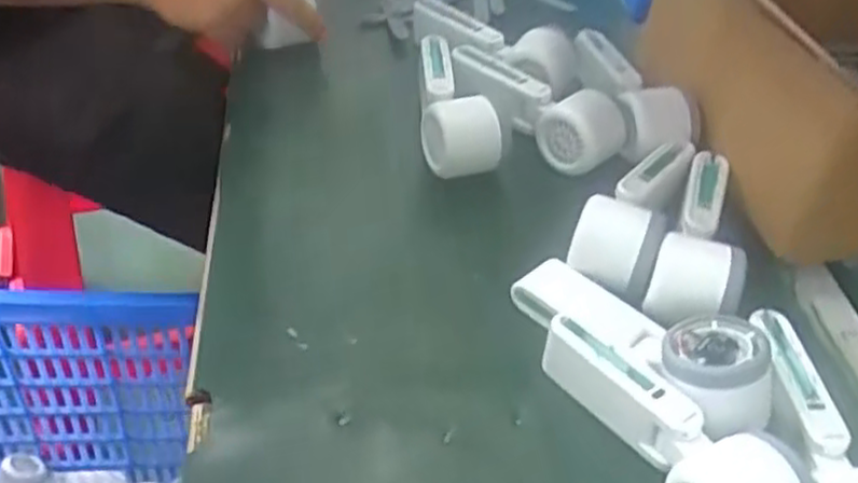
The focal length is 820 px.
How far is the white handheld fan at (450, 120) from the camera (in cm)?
66.5
